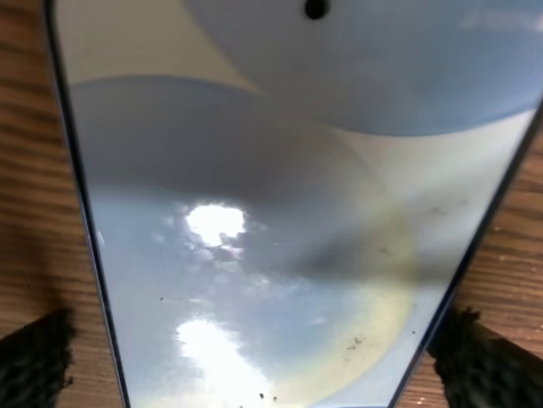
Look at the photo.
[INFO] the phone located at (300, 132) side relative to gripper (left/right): Right
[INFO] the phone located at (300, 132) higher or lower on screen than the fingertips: Higher
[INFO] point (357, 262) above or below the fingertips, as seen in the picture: Above
